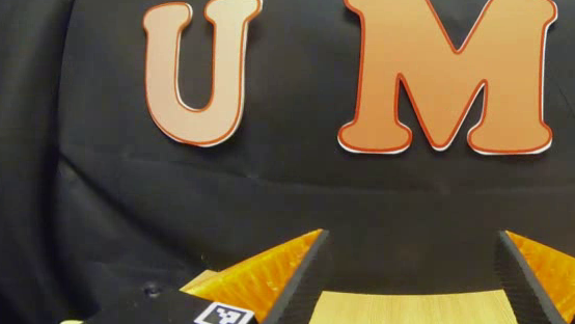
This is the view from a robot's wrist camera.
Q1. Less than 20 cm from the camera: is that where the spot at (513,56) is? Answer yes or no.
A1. No.

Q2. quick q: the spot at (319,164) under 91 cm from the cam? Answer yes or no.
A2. Yes.

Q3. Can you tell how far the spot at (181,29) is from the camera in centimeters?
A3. 61.4

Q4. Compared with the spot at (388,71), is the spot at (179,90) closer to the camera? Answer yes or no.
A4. No.

